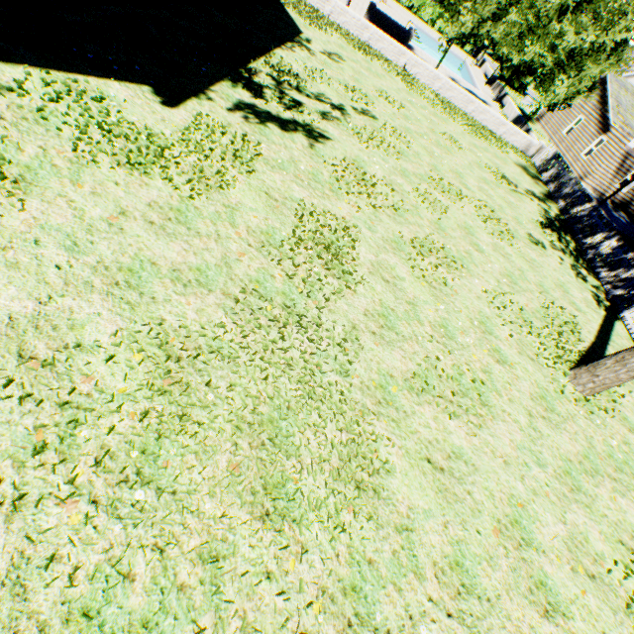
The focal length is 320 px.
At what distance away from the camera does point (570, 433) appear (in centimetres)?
645

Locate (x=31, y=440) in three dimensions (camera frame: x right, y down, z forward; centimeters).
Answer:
(-263, 114, 292)

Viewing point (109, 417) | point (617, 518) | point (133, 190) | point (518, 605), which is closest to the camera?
point (109, 417)

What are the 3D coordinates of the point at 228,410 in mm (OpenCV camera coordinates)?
(-1068, 1128, 3818)

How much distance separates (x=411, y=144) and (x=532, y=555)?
12599 millimetres

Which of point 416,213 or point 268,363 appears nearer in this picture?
point 268,363

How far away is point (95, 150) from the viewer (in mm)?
5184

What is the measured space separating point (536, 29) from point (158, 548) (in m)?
35.9

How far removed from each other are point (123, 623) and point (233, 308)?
3329mm

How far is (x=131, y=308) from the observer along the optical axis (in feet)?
13.1

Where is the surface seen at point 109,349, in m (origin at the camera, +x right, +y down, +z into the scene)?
(-2.38, 0.37, 3.63)

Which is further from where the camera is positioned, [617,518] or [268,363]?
[617,518]

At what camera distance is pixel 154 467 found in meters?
3.21

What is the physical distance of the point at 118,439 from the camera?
321 cm

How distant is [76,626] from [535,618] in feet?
16.7

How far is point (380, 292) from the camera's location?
633cm

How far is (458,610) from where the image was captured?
12.1 ft

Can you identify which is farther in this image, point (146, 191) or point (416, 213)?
point (416, 213)

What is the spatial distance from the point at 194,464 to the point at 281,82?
1117cm

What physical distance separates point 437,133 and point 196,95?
1143 centimetres

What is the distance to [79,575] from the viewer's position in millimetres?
2600

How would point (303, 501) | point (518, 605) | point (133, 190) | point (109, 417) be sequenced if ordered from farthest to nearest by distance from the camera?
point (133, 190) > point (518, 605) > point (303, 501) > point (109, 417)

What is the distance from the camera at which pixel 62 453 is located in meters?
2.97
